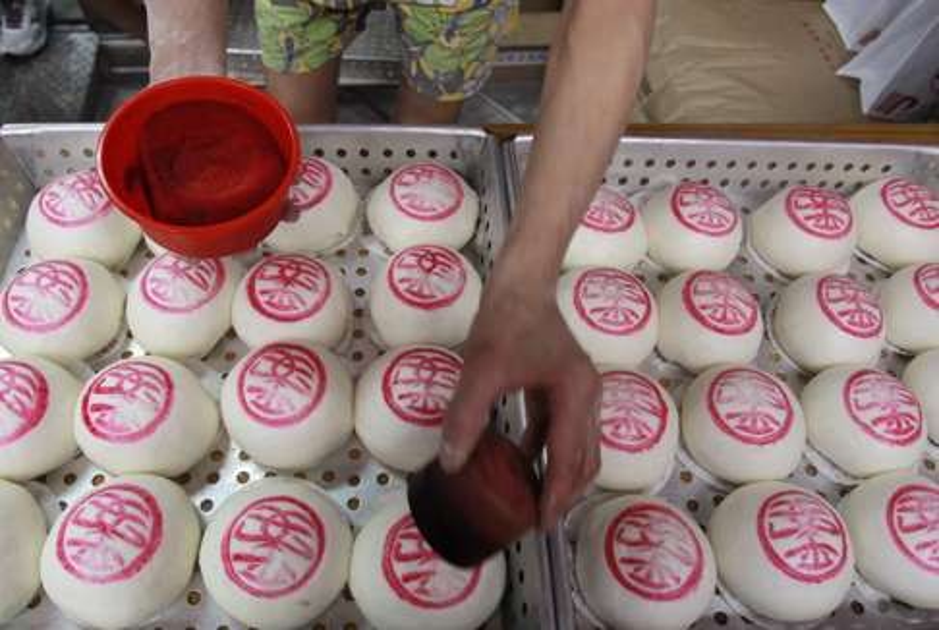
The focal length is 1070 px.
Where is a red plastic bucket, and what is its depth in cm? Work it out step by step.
Pixel: (130, 165)
Edges: (101, 140), (288, 190)
Size in pixels = √((288 - 101)² + (190 - 140)²) = 194 px
Real size ≈ 14.5 cm
Depth = focal length · real size / size in pixels = 1070 · 14.5 / 194 = 80.0 cm
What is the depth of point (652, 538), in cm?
82.9
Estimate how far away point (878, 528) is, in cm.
87.3
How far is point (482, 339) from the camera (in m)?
0.646
